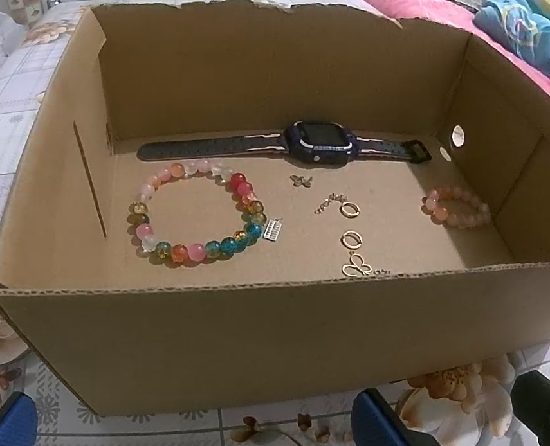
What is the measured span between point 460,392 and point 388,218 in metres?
0.125

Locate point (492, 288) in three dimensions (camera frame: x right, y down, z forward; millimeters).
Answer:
(70, 17, 111)

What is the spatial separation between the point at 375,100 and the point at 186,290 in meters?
0.279

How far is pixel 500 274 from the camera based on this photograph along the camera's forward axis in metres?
0.103

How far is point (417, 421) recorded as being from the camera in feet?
0.581

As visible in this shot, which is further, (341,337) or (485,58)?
(485,58)

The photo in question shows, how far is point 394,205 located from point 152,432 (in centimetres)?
21.6

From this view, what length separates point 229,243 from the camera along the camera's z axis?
0.738 feet

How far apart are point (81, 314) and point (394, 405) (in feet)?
0.535

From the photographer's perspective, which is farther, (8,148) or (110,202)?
(8,148)

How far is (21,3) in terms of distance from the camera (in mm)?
1443

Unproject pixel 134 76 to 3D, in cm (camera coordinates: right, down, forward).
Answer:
(-9.3, -10.6, 25.2)

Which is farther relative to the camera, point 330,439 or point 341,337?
point 330,439

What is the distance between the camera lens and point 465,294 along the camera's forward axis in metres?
0.110

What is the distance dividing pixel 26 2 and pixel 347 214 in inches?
80.36

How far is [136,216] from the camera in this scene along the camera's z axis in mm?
231

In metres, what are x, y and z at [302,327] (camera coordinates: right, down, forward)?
(0.008, 0.028, 0.106)

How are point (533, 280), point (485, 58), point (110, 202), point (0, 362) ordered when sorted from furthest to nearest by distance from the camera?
point (485, 58) → point (110, 202) → point (0, 362) → point (533, 280)

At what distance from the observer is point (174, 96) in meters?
0.272

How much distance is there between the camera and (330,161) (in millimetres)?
293

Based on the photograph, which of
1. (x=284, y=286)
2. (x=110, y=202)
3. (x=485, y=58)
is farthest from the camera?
(x=485, y=58)

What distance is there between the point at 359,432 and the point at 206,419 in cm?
9.2

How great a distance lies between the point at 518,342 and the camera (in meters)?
0.191
